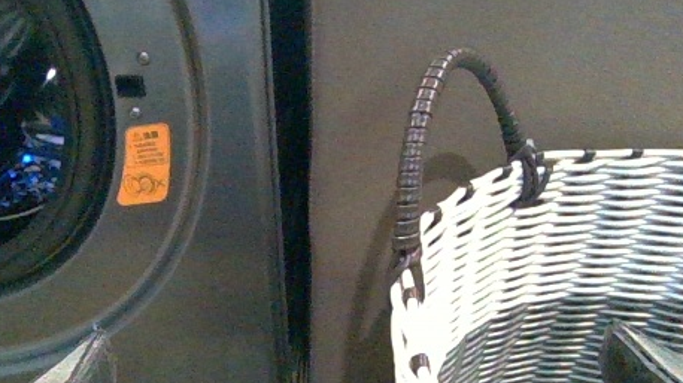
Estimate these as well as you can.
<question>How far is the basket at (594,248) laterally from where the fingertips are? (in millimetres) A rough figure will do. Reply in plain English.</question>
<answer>The lateral move that lines the hand up with the basket at (594,248) is 199 mm right.</answer>
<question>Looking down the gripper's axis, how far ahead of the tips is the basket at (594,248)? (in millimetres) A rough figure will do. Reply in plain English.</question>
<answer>For the fingertips to be even with the basket at (594,248), the arm must advance 266 mm.</answer>
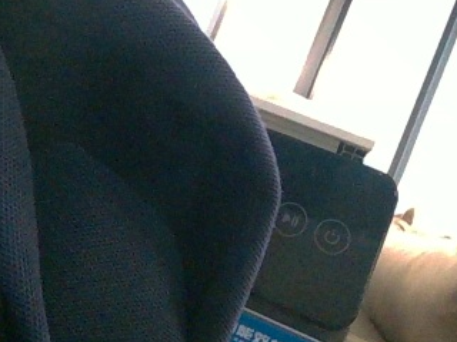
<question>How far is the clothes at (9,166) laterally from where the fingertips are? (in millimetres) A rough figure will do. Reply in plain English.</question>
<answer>The lateral move that lines the hand up with the clothes is 36 mm left.</answer>
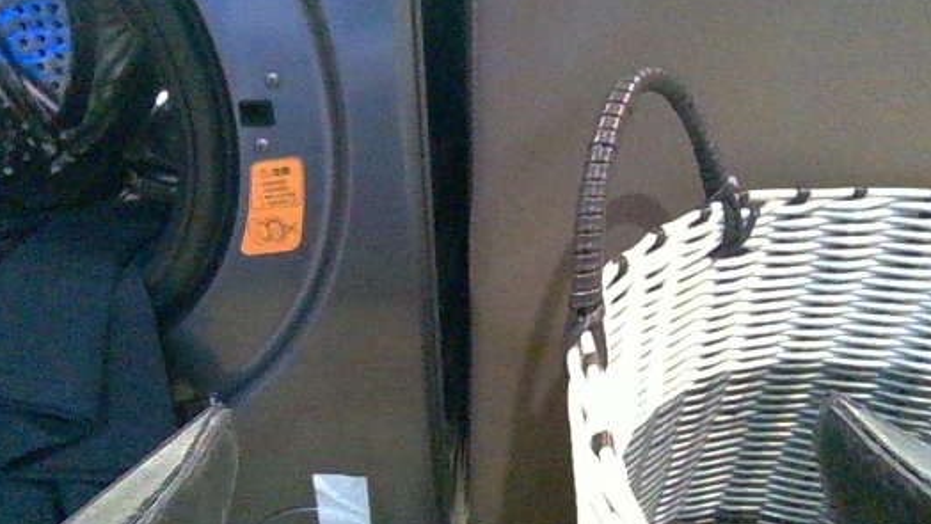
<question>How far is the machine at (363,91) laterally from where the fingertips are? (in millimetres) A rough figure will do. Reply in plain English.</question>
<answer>The lateral move that lines the hand up with the machine at (363,91) is 55 mm left.</answer>
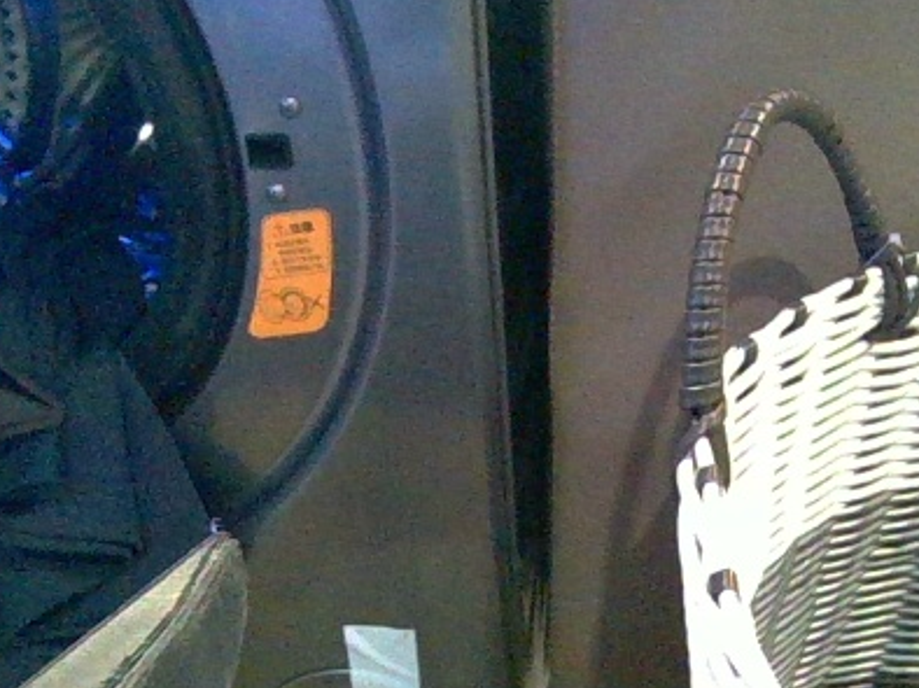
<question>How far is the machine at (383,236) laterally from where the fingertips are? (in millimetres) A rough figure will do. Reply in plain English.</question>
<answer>The lateral move that lines the hand up with the machine at (383,236) is 70 mm left.</answer>
